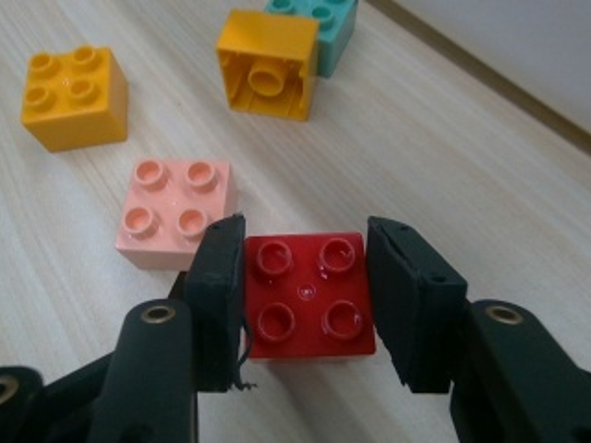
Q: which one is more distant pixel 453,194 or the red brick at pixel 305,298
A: pixel 453,194
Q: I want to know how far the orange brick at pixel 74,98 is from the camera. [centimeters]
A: 13.4 cm
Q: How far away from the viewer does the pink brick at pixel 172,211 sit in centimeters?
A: 11.8 cm
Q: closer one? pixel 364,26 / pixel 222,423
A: pixel 222,423
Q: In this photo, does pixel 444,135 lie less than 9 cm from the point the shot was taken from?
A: no
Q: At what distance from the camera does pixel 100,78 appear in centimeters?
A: 14.2 cm
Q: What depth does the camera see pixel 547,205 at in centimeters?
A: 14.0 cm
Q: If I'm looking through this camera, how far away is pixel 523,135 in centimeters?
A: 15.2 cm
